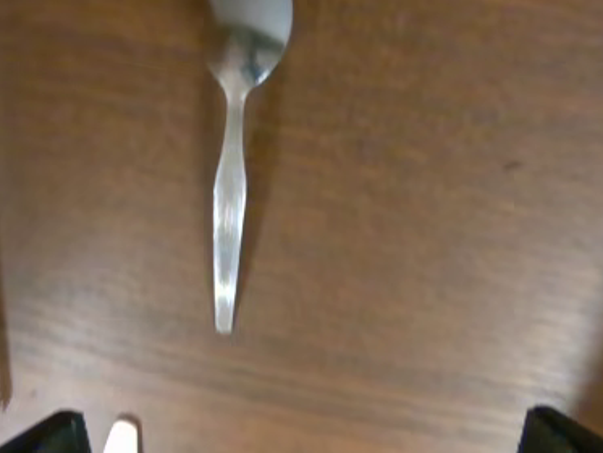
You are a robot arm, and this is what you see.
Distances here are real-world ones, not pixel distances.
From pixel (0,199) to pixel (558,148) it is 20.5 centimeters.
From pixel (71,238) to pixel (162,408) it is 8.7 centimeters.
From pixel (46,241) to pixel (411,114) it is 14.9 centimeters.
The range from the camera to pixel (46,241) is 21.0 centimeters.
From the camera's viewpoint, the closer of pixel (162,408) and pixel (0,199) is pixel (0,199).
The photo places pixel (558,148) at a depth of 17.3 centimeters.
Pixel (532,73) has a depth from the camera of 16.5 centimeters.
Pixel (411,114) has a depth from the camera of 17.5 centimeters.
